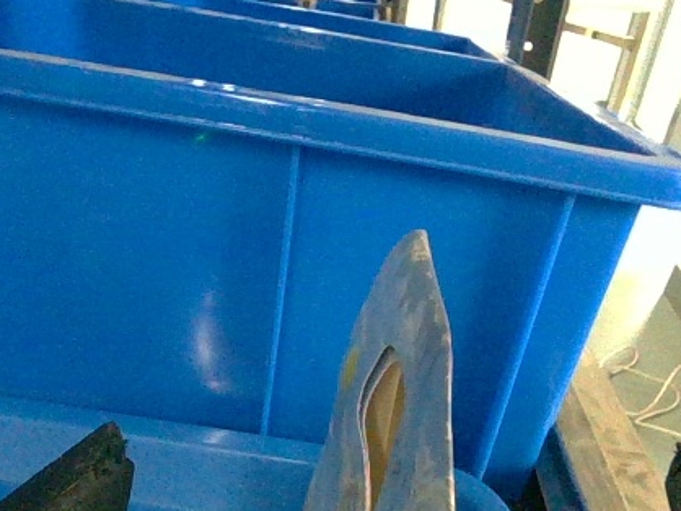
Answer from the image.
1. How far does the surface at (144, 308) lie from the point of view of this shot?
0.267 m
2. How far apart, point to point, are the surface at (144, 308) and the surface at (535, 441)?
0.179 m
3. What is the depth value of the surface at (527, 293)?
0.250 m
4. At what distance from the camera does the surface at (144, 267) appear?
0.259 m
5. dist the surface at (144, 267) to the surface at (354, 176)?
0.092 m
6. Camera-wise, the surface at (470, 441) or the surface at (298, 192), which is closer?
the surface at (298, 192)
